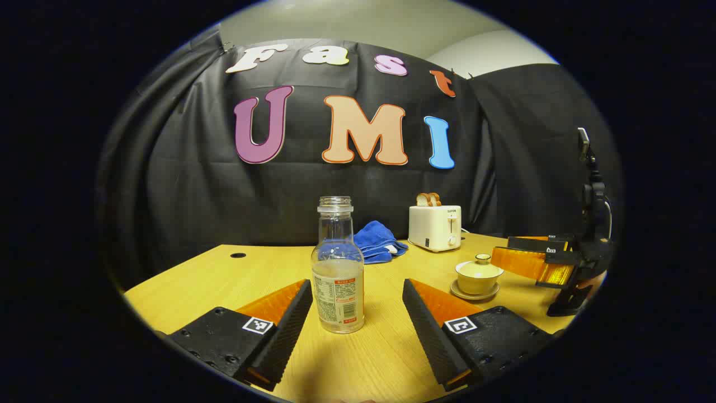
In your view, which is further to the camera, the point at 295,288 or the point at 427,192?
the point at 427,192

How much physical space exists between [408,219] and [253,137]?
710 millimetres

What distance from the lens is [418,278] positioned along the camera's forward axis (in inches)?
13.32

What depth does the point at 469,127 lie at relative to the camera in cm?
70.9

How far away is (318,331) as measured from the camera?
0.18 meters

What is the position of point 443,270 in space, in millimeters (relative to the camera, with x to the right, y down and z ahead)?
(201, 174, 364)

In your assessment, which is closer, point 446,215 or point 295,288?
point 295,288

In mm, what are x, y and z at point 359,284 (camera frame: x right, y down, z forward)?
(2, 98, 181)

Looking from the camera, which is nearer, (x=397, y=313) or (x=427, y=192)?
(x=397, y=313)

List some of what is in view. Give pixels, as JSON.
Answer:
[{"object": "water bottle", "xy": [338, 268]}]

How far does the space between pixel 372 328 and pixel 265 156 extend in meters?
0.64

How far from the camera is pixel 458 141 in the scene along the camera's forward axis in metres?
0.72

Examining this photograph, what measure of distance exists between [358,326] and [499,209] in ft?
2.88

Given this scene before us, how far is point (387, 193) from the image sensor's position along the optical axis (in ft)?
2.19

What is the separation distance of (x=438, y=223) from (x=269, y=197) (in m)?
0.58

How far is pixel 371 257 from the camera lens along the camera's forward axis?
18.52 inches

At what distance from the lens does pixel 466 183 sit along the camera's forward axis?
0.73m

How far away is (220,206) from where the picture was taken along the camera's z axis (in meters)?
0.54
